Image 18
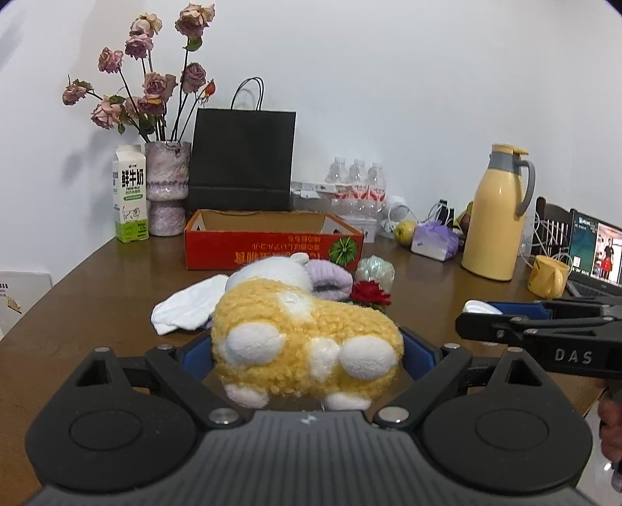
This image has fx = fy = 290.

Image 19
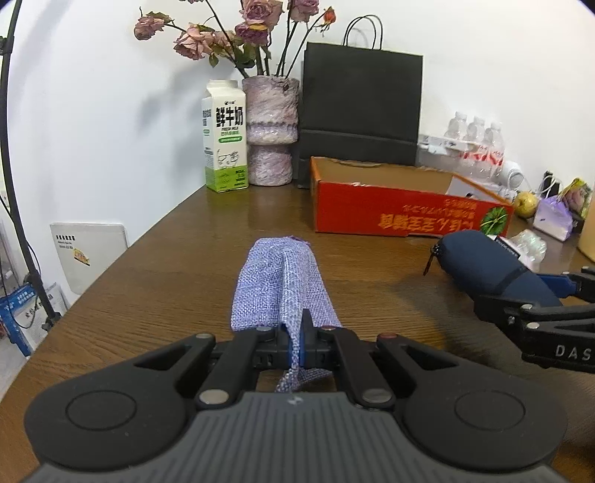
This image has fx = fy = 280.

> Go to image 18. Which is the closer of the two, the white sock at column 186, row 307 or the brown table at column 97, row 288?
The white sock
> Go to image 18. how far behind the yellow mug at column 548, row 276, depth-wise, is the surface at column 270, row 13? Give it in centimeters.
16.7 cm
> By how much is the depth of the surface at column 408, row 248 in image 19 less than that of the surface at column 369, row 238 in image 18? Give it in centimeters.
44.2 cm
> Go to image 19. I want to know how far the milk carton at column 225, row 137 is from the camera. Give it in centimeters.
50.4 cm
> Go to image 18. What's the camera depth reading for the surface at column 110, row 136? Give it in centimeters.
64.4 cm
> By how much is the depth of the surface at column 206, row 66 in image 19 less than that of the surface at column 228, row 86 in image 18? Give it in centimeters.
12.1 cm
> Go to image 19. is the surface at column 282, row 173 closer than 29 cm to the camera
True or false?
False
